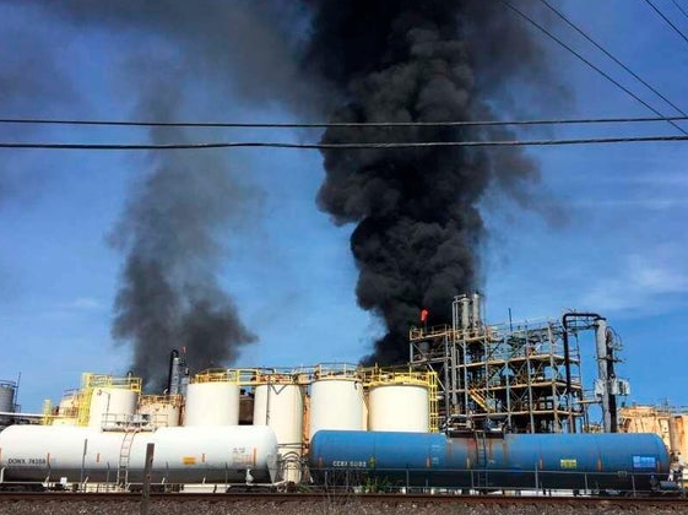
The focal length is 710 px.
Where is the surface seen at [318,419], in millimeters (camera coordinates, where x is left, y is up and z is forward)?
(1349, -8609, 37837)

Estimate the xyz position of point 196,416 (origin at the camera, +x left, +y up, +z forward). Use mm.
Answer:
(8017, -8671, 39199)

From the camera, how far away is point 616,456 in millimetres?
28911

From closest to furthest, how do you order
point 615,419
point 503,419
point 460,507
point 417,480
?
point 460,507 < point 417,480 < point 615,419 < point 503,419

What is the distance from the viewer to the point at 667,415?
192 ft

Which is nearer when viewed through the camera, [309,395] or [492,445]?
[492,445]

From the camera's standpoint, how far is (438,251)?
53526 millimetres

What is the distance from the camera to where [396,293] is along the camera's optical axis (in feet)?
176

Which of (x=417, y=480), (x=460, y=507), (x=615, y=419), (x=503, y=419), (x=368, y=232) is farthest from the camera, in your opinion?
(x=368, y=232)

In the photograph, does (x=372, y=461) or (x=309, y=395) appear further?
(x=309, y=395)

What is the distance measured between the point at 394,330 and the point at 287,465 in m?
20.3

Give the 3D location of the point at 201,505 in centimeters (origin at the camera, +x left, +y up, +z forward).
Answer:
(444, -776, 2249)

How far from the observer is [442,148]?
185 feet

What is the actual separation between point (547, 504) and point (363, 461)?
375 inches

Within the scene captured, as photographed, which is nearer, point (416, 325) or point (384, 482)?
point (384, 482)

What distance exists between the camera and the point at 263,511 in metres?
21.6

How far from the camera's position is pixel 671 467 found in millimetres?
32940

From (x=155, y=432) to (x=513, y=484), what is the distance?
15678 mm

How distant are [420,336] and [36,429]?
89.9 ft

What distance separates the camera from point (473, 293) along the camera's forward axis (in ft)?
167

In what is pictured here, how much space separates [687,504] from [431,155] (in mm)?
38338

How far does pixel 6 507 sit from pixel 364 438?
44.5 ft

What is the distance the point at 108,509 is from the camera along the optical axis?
2264 cm
